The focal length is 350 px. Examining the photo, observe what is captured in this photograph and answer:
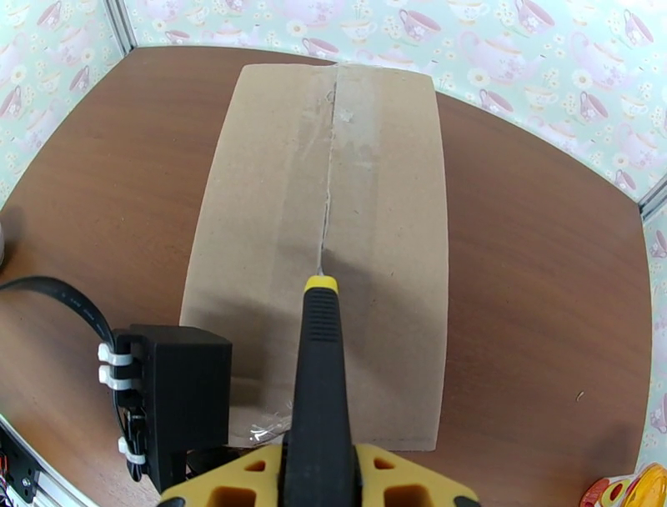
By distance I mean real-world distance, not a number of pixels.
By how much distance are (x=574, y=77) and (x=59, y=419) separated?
848mm

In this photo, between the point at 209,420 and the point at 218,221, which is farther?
the point at 218,221

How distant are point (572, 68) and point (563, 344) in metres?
0.42

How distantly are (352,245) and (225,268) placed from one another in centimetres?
6.4

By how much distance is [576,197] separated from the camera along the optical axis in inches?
16.52

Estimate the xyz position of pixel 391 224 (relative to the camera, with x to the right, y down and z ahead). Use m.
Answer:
(0.035, -0.028, 0.175)

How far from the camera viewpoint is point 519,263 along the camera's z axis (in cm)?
37.0

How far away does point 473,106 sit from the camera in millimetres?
513

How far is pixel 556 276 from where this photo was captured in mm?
366

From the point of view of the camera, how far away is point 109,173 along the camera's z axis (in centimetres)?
40.3

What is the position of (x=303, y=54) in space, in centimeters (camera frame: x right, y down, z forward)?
(-3.4, -41.3, 54.3)

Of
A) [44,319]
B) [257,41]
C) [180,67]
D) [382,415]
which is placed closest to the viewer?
[382,415]

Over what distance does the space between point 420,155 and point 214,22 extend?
593 mm

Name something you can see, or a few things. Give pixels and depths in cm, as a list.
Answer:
- box [383, 209]: 17.8 cm
- knife [321, 368]: 9.2 cm

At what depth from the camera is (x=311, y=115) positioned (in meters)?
0.19

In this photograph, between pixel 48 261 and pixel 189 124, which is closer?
pixel 48 261

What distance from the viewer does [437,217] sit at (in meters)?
0.18

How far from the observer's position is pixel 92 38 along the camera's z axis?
46.8 centimetres
